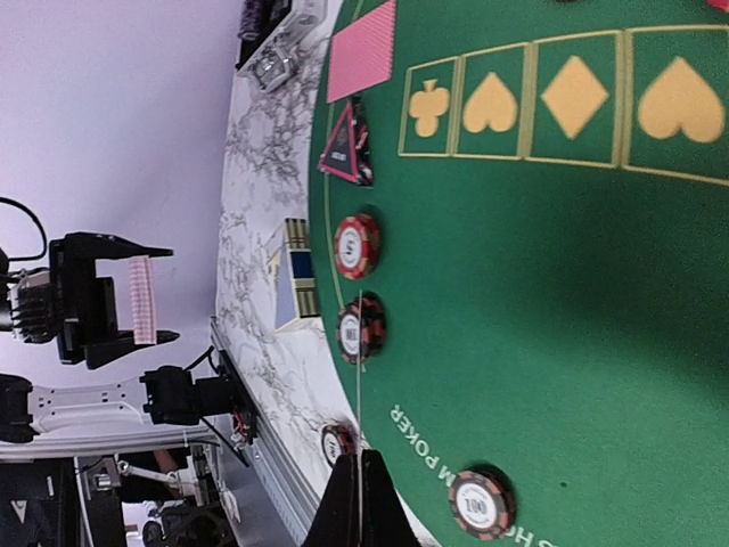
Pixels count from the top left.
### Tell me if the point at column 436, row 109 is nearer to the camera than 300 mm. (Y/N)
Y.

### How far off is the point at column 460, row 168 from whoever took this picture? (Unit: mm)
186 mm, roughly.

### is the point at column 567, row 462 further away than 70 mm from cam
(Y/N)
Y.

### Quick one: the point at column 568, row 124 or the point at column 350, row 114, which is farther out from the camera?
My answer is the point at column 350, row 114.

